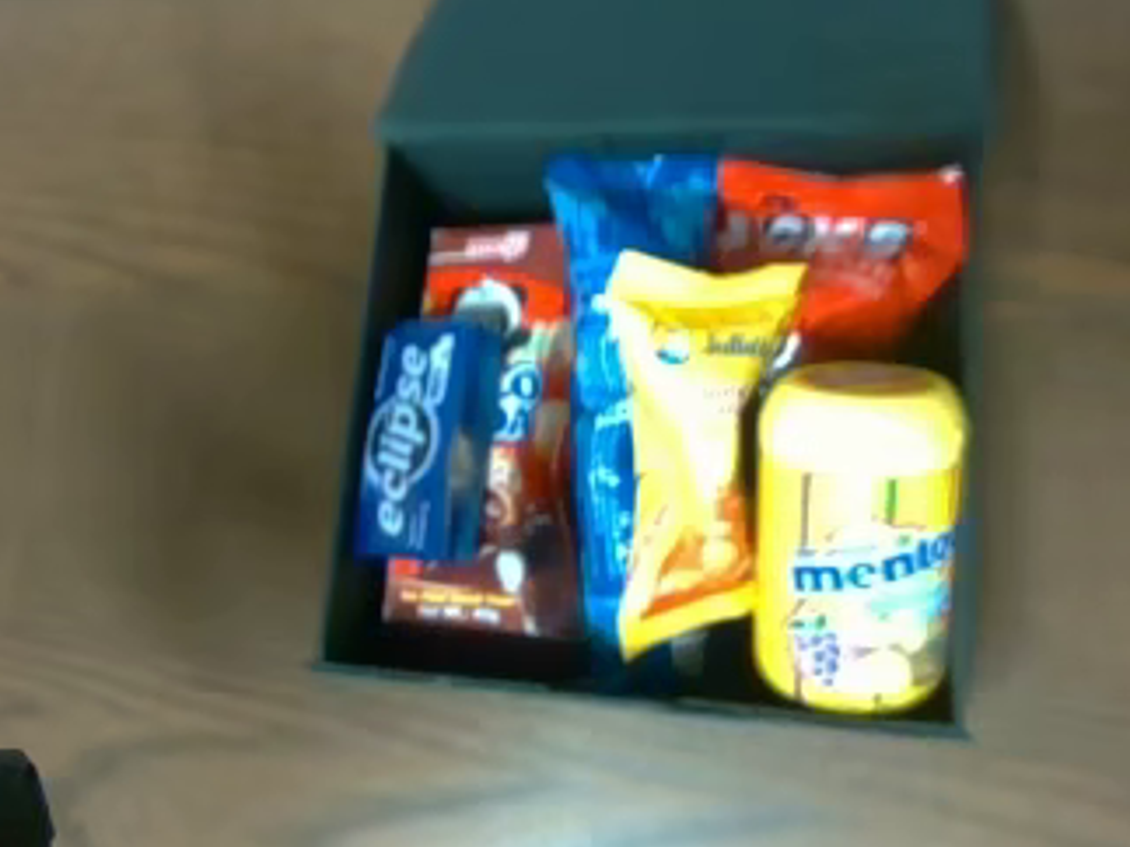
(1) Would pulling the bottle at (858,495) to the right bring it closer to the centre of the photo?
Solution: no
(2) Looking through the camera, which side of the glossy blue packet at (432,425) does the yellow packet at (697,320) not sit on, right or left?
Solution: left
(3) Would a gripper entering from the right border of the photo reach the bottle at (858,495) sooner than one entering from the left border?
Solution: yes
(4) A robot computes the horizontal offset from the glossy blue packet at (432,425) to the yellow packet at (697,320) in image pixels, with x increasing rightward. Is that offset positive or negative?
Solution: positive
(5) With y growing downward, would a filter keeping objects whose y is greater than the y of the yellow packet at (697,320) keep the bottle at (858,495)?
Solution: yes
